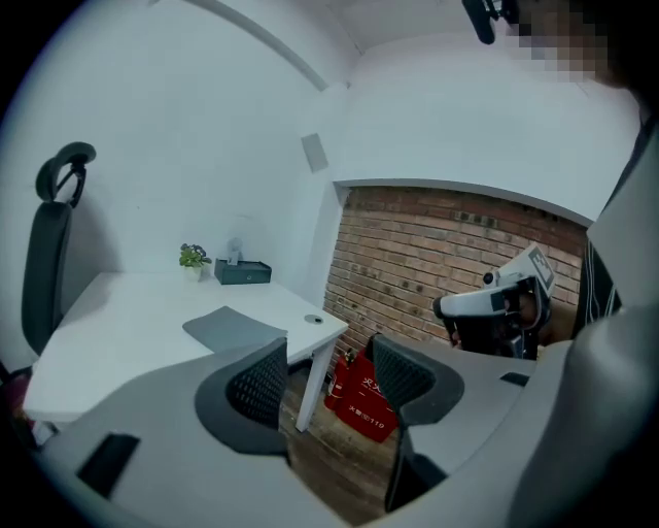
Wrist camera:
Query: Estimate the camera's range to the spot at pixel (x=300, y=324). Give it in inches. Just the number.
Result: 17.9
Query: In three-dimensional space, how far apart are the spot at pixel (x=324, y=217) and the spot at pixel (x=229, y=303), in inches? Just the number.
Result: 27.5
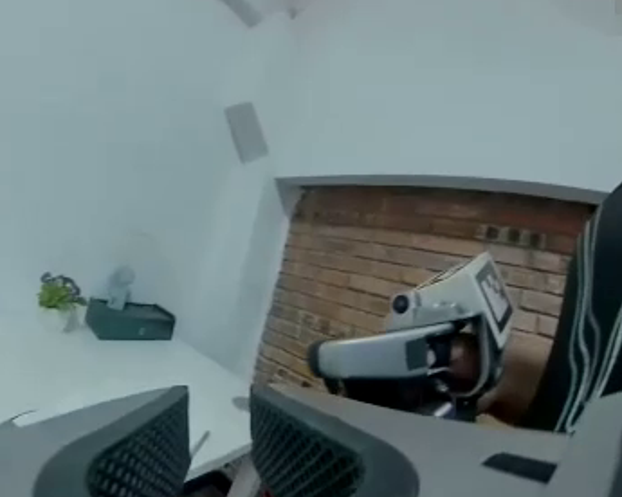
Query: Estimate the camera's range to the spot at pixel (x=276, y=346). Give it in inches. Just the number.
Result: 41.1
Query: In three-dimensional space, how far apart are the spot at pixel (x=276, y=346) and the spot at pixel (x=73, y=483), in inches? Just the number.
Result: 42.1
